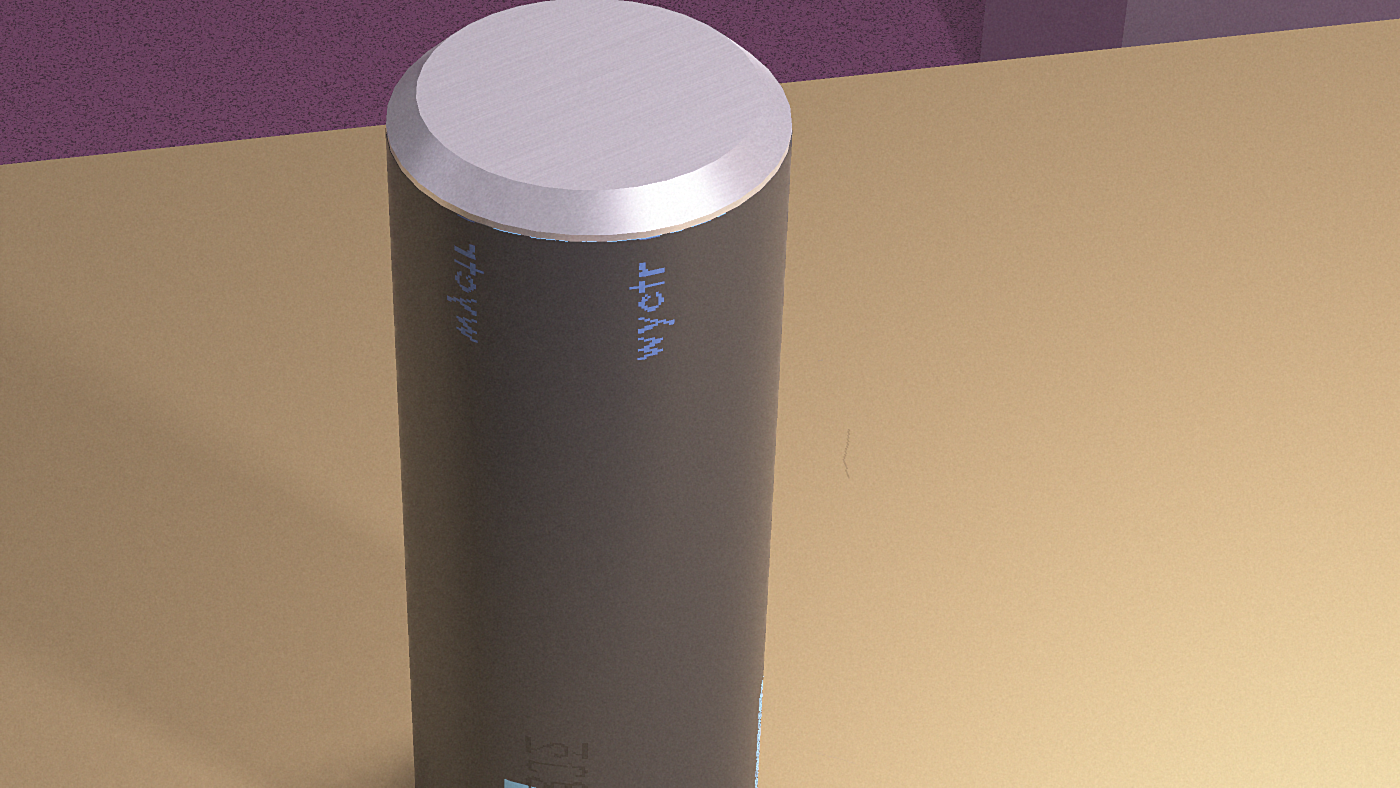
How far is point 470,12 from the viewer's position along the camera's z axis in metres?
2.280

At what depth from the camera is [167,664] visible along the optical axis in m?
0.512

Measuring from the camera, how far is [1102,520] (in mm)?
546

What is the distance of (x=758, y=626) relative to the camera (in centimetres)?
45.3

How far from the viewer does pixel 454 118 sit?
399mm

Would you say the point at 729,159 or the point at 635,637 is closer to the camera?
the point at 729,159

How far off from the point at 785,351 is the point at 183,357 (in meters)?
0.111

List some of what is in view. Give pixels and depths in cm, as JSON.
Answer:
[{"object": "can", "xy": [587, 395], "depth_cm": 40.3}]

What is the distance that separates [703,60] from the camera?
411 mm

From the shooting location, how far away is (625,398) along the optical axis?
15.91 inches

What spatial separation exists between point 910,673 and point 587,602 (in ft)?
0.339

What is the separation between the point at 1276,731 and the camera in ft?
1.661

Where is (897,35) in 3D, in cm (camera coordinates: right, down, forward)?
(14.4, -26.1, 227.1)

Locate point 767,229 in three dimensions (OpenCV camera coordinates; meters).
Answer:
(0.009, -0.021, 0.404)

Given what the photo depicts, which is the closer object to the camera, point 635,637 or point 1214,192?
point 635,637

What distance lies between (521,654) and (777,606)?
0.327ft

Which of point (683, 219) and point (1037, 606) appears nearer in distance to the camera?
point (683, 219)

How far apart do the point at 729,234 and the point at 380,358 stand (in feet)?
0.627
